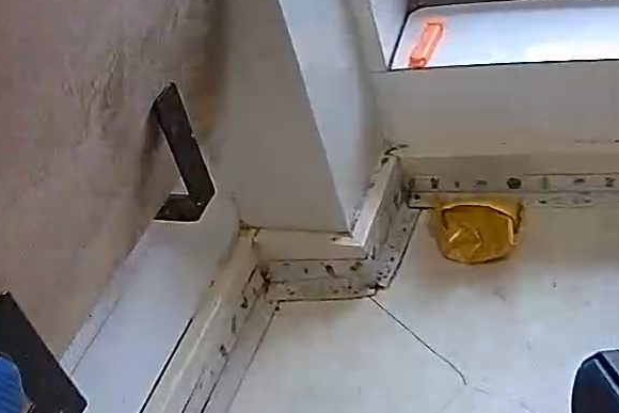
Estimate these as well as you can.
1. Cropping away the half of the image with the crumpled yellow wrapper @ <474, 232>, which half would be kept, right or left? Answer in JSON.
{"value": "left"}
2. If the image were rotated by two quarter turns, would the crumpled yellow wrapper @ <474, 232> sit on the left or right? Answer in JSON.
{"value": "left"}
